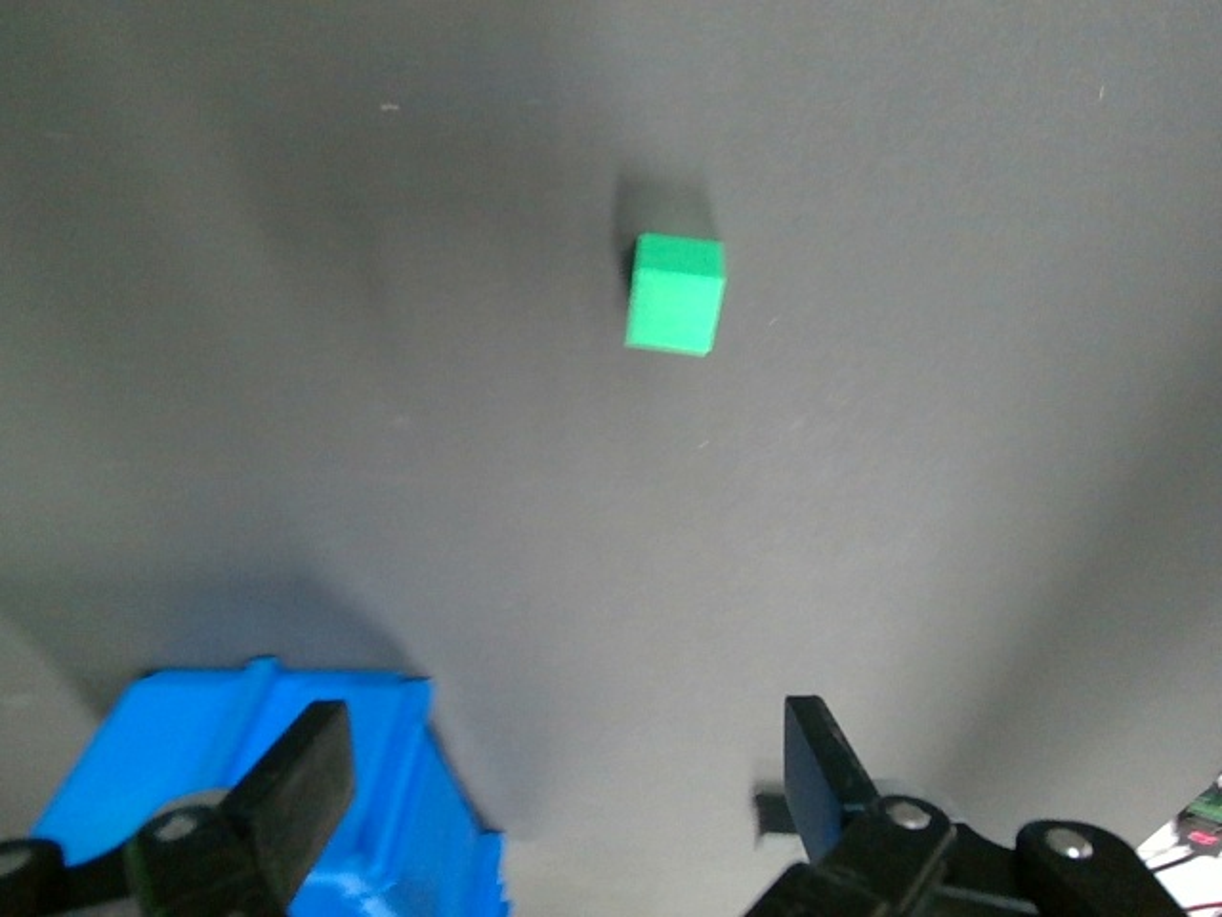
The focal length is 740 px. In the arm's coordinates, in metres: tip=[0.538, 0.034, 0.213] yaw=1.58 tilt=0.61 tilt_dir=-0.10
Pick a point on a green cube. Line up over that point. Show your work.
Green cube: pixel (676, 293)
Where the gripper would land: (627, 286)
Gap right in the picture ≈ 0.022 m
Gap up in the picture ≈ 0.013 m
Picture right, in the arm's axes = (cos(yaw), sin(yaw)) = (cos(1.58), sin(1.58)) = (-0.009, 1.000)
Picture up, in the arm's axes = (-sin(yaw), cos(yaw)) = (-1.000, -0.009)
Move = gap right × picture right + gap up × picture up = 0.022 × (-0.009, 1.000) + 0.013 × (-1.000, -0.009) = (-0.013, 0.022) m
Target = tip + move = (0.538, 0.034) + (-0.013, 0.022) = (0.525, 0.056) m
Distance to move = √((-0.013)² + 0.022²) = 0.026 m
Lined up already (within 0.02 m)? 0.026 ≥ 0.02, so no
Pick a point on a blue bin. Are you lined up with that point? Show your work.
Blue bin: pixel (382, 824)
Where the gripper would land: (627, 286)
Gap right in the picture ≈ -0.153 m
Gap up in the picture ≈ -0.320 m
Picture right, in the arm's axes = (cos(yaw), sin(yaw)) = (cos(1.58), sin(1.58)) = (-0.009, 1.000)
Picture up, in the arm's axes = (-sin(yaw), cos(yaw)) = (-1.000, -0.009)
Move = gap right × picture right + gap up × picture up = -0.153 × (-0.009, 1.000) + (-0.320) × (-1.000, -0.009) = (0.321, -0.150) m
Target = tip + move = (0.538, 0.034) + (0.321, -0.150) = (0.859, -0.116) m
Distance to move = √(0.321² + (-0.150)²) = 0.354 m
Lined up (within 0.02 m)? 0.354 ≥ 0.02, so no
